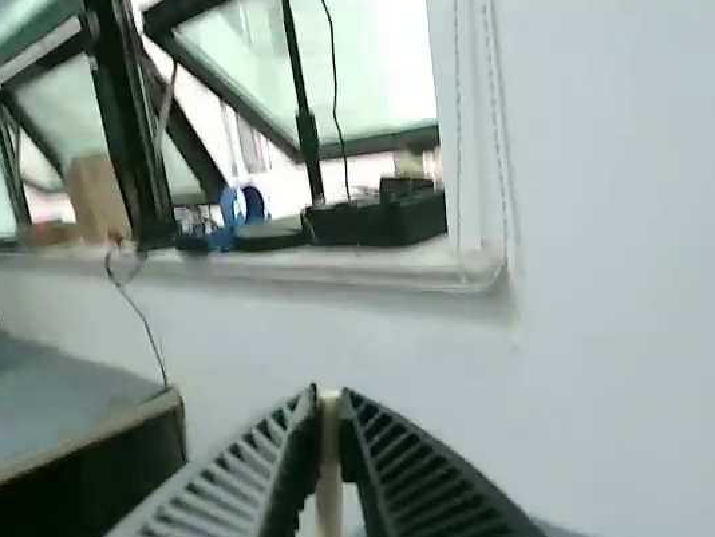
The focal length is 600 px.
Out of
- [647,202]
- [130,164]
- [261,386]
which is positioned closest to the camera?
[647,202]

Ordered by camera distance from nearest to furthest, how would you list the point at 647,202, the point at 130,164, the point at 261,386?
the point at 647,202 < the point at 261,386 < the point at 130,164

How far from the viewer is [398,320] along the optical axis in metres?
0.672

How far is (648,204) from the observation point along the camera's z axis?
1.557 feet

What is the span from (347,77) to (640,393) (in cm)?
77.2

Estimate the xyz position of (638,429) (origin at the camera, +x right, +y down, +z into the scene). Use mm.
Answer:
(238, 136, 503)

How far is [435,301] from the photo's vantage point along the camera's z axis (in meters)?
0.630

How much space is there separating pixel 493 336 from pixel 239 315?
0.412m

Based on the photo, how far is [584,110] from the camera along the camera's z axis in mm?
497

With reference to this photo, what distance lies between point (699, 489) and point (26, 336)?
4.435 ft

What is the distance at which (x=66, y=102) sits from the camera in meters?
1.520

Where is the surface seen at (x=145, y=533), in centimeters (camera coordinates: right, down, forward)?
(-3.0, 3.7, 8.4)

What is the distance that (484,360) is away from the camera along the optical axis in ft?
1.968

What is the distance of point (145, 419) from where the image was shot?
1027 mm

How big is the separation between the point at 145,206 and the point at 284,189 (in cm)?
28.6

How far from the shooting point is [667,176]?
46.3 centimetres

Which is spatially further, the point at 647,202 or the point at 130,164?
the point at 130,164

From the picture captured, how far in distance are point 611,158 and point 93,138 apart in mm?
1317

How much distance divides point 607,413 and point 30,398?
99.7 centimetres

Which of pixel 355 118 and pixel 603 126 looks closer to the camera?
pixel 603 126

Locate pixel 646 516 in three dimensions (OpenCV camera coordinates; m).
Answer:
(0.251, 0.216, 0.513)

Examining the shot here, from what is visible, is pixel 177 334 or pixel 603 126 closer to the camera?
pixel 603 126

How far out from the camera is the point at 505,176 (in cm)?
55.4
